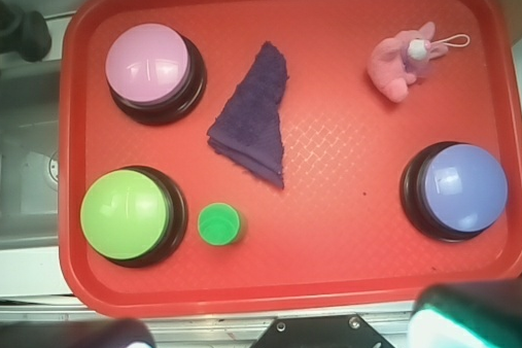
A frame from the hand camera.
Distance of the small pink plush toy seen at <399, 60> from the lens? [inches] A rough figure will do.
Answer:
11 in
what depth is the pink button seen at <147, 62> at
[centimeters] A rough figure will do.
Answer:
27 cm
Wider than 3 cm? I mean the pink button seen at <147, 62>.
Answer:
Yep
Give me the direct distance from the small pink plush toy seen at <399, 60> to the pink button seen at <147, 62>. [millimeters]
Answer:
210 mm
